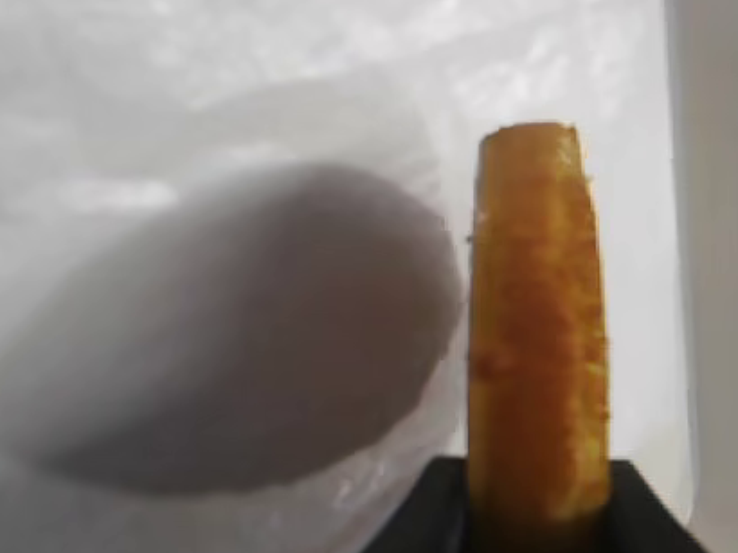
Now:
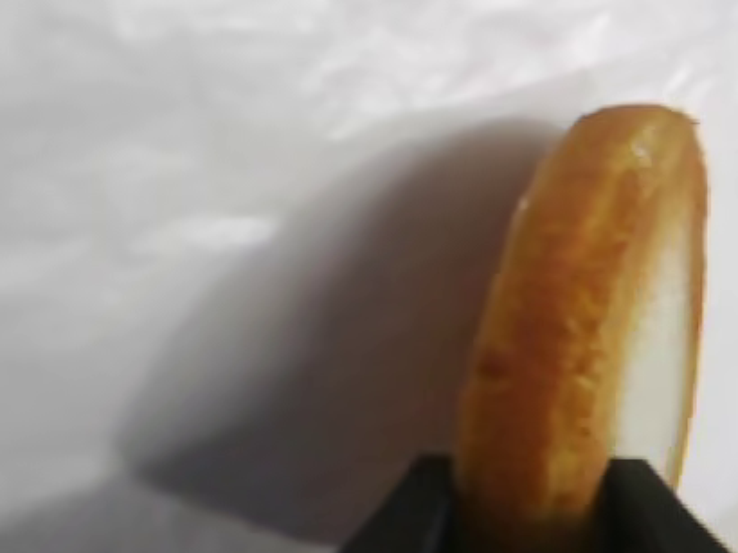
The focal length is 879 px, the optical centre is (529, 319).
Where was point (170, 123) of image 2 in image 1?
[37, 95]
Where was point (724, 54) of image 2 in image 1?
[581, 32]
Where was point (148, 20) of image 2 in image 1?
[11, 5]
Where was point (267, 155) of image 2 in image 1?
[132, 124]
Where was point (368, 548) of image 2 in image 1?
on the gripper
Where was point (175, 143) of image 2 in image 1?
[43, 112]
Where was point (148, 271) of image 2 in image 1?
[25, 227]
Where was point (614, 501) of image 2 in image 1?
on the gripper
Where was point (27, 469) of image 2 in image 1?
out of view
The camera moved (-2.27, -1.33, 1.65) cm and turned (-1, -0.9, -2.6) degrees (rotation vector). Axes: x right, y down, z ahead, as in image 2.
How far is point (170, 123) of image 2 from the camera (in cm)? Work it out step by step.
Same point in image 1: (37, 95)
Lens distortion: small
With the camera's turn undone = (37, 95) rotated by (1, 0.9, 2.6) degrees = (64, 59)
Parallax in x = 64 - 170 = -106 px
Pixels from centre = 64 - 529 = -465 px
Depth = (focal length * move right - pixels from centre * move ahead) / parallax = (879 * (-2.27) - (-465) * 1.65) / (-106) = (-1995.33 - (-767.25)) / (-106) = -1228.08 / (-106) = 11.6 cm
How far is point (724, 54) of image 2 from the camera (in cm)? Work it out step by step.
Same point in image 1: (581, 32)
Lens distortion: small
With the camera's turn undone = (581, 32) rotated by (1, 0.9, 2.6) degrees = (609, 18)
Parallax in x = 609 - 724 = -115 px
Pixels from centre = 609 - 529 = 80 px
Depth = (focal length * move right - pixels from centre * move ahead) / parallax = (879 * (-2.27) - 80 * 1.65) / (-115) = (-1995.33 - 132) / (-115) = -2127.33 / (-115) = 18.5 cm
